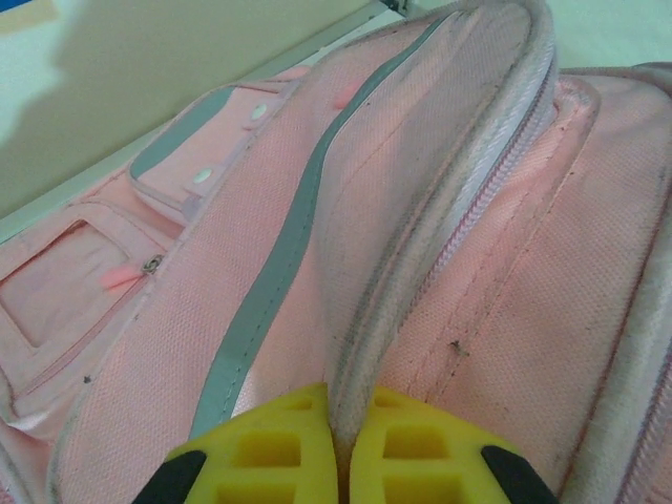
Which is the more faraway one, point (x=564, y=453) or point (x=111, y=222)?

Point (x=111, y=222)

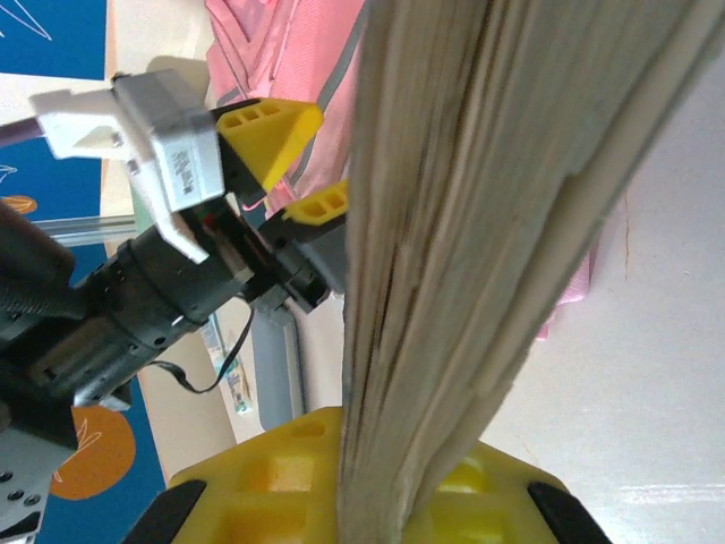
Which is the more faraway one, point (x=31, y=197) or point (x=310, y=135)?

Point (x=31, y=197)

